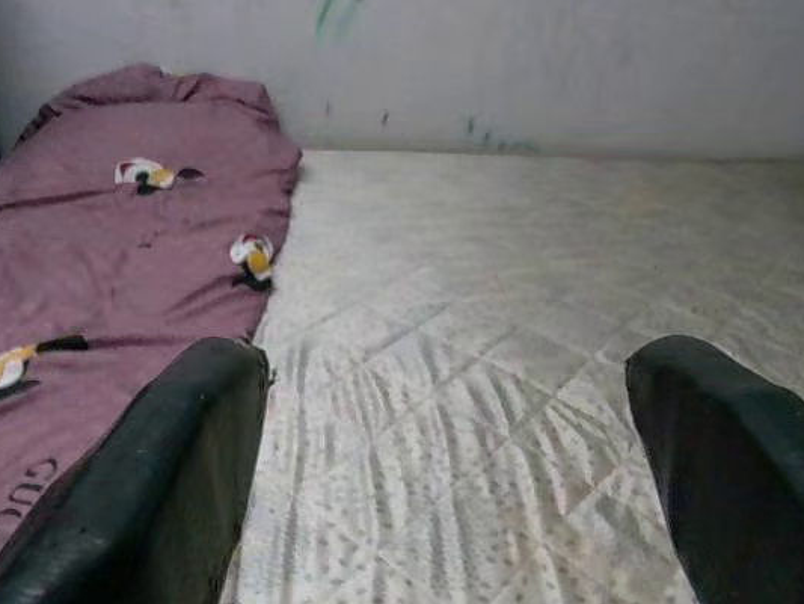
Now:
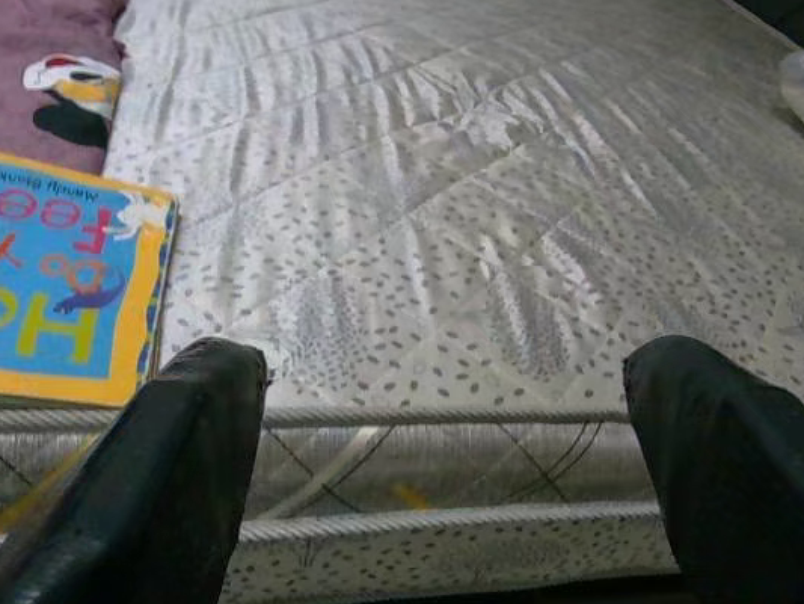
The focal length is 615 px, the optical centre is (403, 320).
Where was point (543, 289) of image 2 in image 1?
out of view
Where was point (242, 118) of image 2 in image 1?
[374, 551]
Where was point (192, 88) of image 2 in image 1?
[317, 505]
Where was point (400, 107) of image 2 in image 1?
[547, 481]
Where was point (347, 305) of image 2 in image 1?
out of view
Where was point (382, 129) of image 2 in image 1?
[534, 533]
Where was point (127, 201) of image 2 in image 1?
out of view
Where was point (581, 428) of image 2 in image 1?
out of view
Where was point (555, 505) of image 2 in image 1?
out of view
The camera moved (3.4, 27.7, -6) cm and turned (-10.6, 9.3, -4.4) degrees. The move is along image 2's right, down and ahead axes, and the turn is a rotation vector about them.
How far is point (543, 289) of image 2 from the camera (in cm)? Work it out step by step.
Match in image 1: out of view, so can't triangulate
Estimated depth ~ 48.9 cm
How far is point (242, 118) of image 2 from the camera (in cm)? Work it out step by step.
Match in image 1: (374, 551)
Lens distortion: small
Corrected for the turn = (374, 551) rotated by (10.6, -9.3, 4.4) degrees = (263, 425)
Disparity in y = 425 - 118 = 307 px
Pixels from centre = 425 - 320 = 105 px
Depth = (focal length * move down - pixels from centre * move ahead) / disparity = (615 * 27.7 - 105 * (-6)) / 307 = (17035.5 - (-630)) / 307 = 17665.5 / 307 = 57.5 cm
